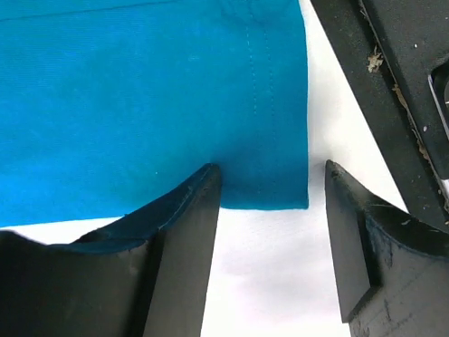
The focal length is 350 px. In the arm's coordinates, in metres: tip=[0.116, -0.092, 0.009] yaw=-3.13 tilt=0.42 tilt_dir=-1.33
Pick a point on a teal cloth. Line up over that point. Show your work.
Teal cloth: at (126, 74)
Where the gripper would land: (271, 170)
Offset right in the image ≈ -0.056 m
Offset up in the image ≈ 0.043 m
Image right, in the arm's axes = (cos(yaw), sin(yaw)) = (cos(-3.13), sin(-3.13)) = (-1.000, -0.012)
Image up, in the arm's axes = (-sin(yaw), cos(yaw)) = (0.012, -1.000)
Move = offset right · image right + offset up · image up = -0.056 · (-1.000, -0.012) + 0.043 · (0.012, -1.000) = (0.057, -0.042) m
Target = tip + move = (0.116, -0.092) + (0.057, -0.042) = (0.173, -0.134) m
Distance to move = √(0.057² + (-0.042)²) = 0.071 m
Lined up before the move (within 0.02 m)? 0.071 ≥ 0.02, so no
